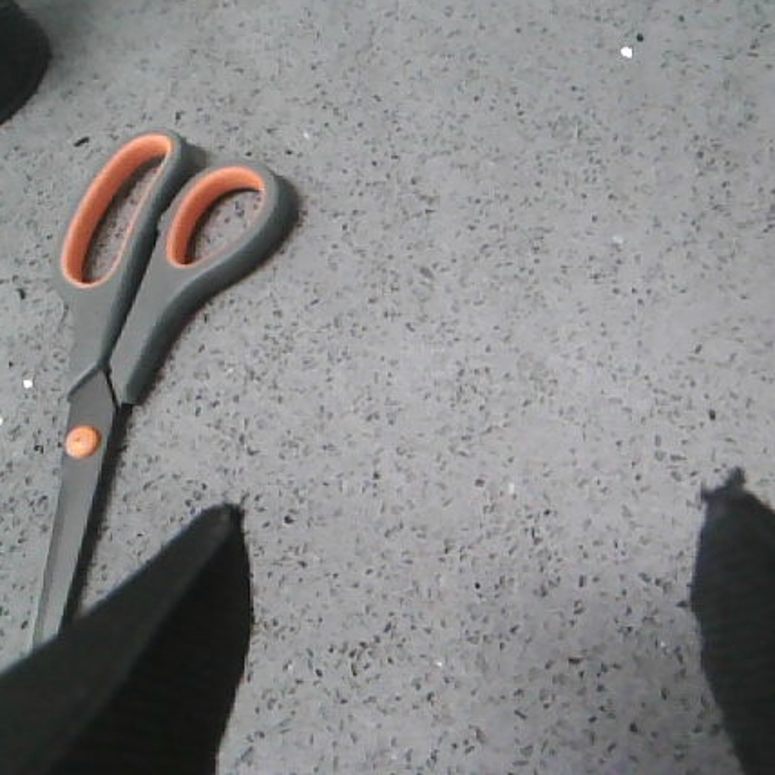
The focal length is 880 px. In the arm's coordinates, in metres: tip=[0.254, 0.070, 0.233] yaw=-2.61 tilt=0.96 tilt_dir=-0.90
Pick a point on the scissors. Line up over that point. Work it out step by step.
Scissors: at (131, 312)
Spot straight below the gripper: (583, 718)
Error right in the image ≈ -0.134 m
Error up in the image ≈ 0.127 m
Image right, in the arm's axes = (cos(yaw), sin(yaw)) = (cos(-2.61), sin(-2.61)) = (-0.862, -0.507)
Image up, in the arm's axes = (-sin(yaw), cos(yaw)) = (0.507, -0.862)
Move = error right * image right + error up * image up = -0.134 * (-0.862, -0.507) + 0.127 * (0.507, -0.862) = (0.180, -0.042) m
Goal = tip + move = (0.254, 0.070) + (0.180, -0.042) = (0.434, 0.028) m
Distance to move = sqrt(0.180^2 + (-0.042)^2) = 0.185 m
Lined up before the move (within 0.02 m)? 0.185 >= 0.02, so no
